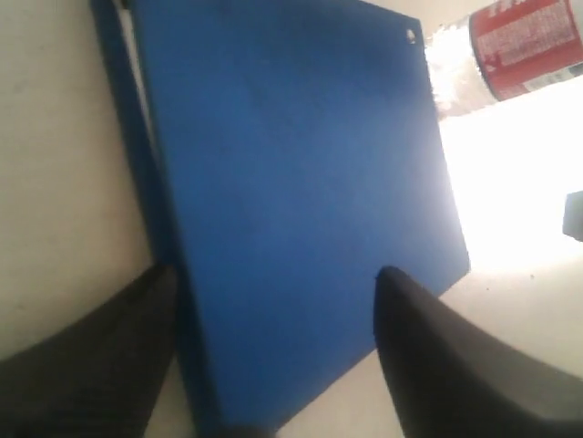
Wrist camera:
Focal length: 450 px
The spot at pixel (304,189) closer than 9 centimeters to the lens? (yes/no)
No
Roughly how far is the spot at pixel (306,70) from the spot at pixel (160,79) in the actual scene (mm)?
66 millimeters
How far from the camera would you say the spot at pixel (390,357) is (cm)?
11.0 centimeters
